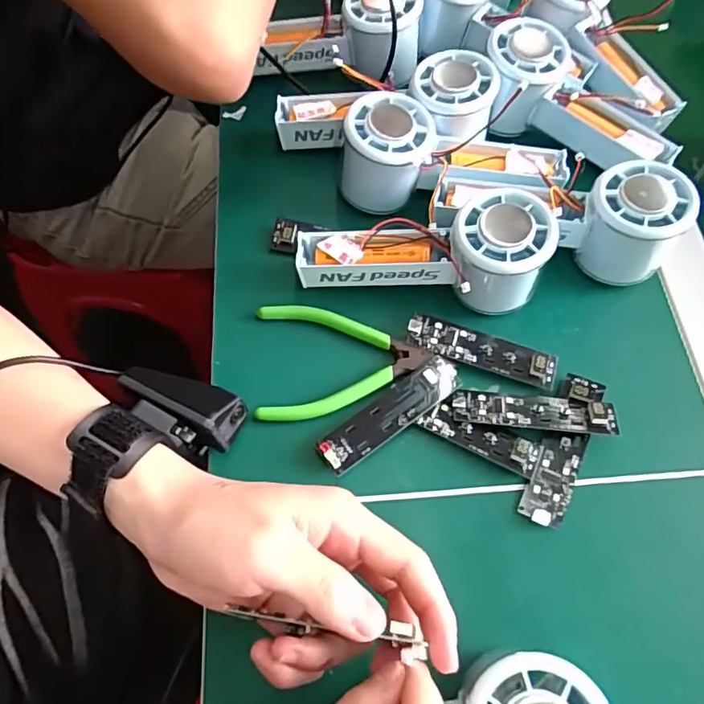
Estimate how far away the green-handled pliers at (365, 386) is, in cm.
33.2
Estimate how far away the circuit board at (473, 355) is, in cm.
33.3
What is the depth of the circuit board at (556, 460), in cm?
31.1
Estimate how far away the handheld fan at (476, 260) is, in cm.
34.0
